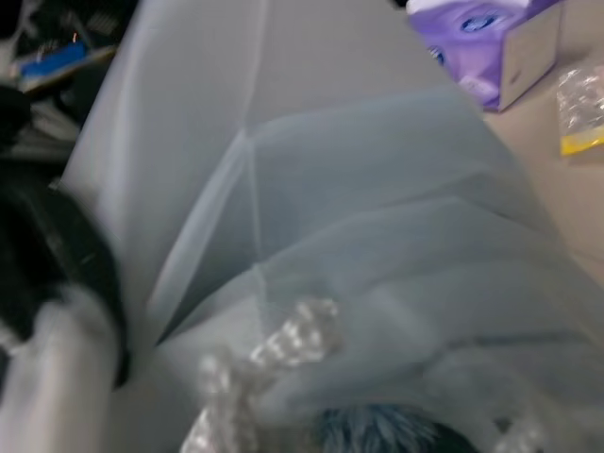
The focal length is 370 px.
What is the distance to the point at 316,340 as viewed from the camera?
80mm

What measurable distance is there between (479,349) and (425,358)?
0.013m

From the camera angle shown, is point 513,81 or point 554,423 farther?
point 513,81

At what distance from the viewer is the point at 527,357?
0.084 meters

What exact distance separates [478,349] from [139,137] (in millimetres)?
96

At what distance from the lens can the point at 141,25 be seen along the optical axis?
95 mm

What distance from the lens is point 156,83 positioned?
0.323ft

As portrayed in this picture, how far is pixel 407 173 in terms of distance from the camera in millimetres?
125

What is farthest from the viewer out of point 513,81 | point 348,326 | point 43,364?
point 513,81

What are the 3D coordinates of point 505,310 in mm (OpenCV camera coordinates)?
(52, 21, 93)

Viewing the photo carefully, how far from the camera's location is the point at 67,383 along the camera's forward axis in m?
0.063

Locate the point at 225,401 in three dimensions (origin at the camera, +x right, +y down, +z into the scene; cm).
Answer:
(-1.4, 3.3, 7.1)

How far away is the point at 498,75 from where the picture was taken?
0.276 metres

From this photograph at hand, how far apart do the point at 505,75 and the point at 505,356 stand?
0.871 ft

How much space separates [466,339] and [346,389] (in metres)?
0.031

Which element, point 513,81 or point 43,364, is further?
point 513,81

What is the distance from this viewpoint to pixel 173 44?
9.5 centimetres
